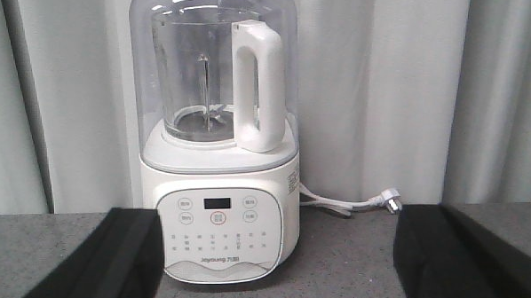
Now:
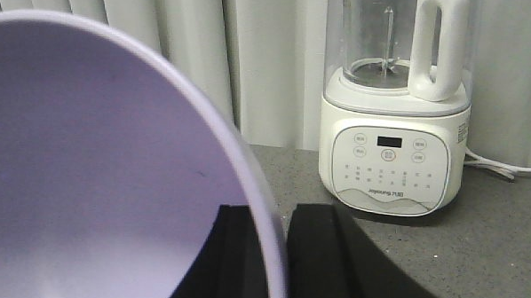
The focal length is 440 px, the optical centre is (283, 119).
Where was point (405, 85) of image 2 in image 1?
[231, 136]
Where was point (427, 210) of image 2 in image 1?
[266, 271]
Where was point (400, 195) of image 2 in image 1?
[236, 260]
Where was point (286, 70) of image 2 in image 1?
[103, 123]
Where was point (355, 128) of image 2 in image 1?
[178, 192]
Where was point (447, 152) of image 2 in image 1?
[278, 206]
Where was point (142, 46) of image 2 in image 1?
out of view
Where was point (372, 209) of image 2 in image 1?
[207, 280]
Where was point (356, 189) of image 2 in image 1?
[187, 261]
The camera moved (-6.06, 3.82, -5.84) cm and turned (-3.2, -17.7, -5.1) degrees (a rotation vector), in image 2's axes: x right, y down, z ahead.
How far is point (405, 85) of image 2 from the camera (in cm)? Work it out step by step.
Match in image 1: (231, 136)
Lens distortion: small
Corrected for the turn = (231, 136) rotated by (3.2, 17.7, 5.1) degrees = (368, 113)
Shift in x = 368 - 405 = -37 px
Pixels from centre = 368 - 283 = 85 px
Depth = (focal length * move right - pixels from centre * move ahead) / shift = (440 * (-6.06) - 85 * (-5.84)) / (-37) = (-2666.4 - (-496.4)) / (-37) = -2170 / (-37) = 58.6 cm
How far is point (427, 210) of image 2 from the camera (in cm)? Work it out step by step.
Match in image 1: (266, 271)
Lens distortion: small
Corrected for the turn = (266, 271) rotated by (3.2, 17.7, 5.1) degrees = (391, 252)
Shift in y = 252 - 210 = 42 px
Pixels from centre = 252 - 119 = 133 px
Depth = (focal length * move down - pixels from centre * move ahead) / shift = (440 * 3.82 - 133 * (-5.84)) / 42 = (1680.8 - (-776.72)) / 42 = 2457.52 / 42 = 58.5 cm
